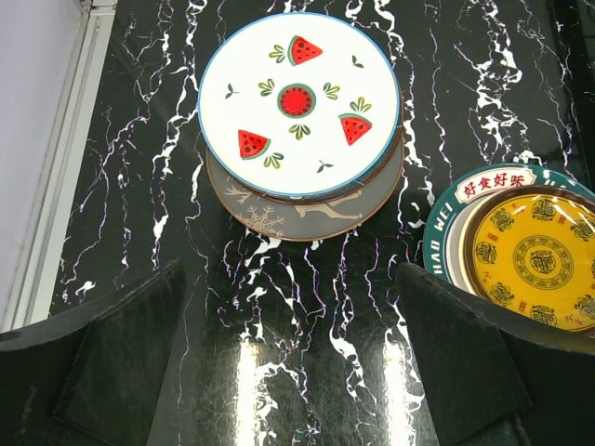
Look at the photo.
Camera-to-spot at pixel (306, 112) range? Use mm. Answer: The spot at pixel (306, 112) sits about 380 millimeters away.
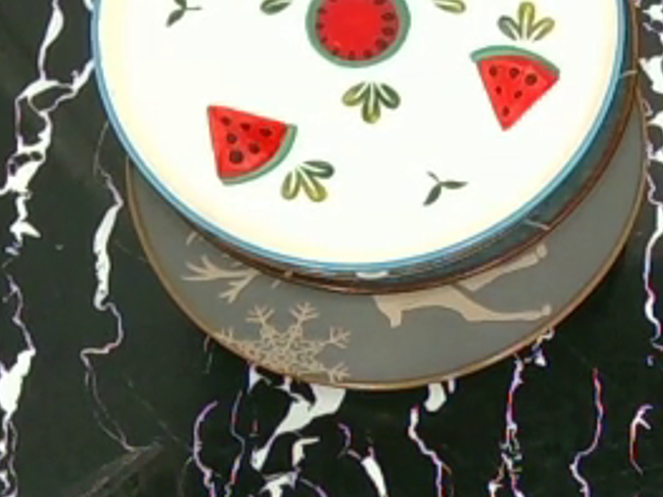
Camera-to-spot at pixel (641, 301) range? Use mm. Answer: The spot at pixel (641, 301) sits about 398 millimeters away.
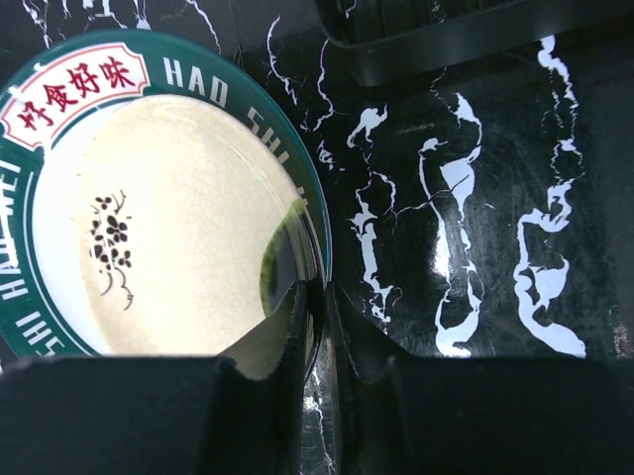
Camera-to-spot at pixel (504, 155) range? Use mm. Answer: The spot at pixel (504, 155) sits about 169 millimeters away.
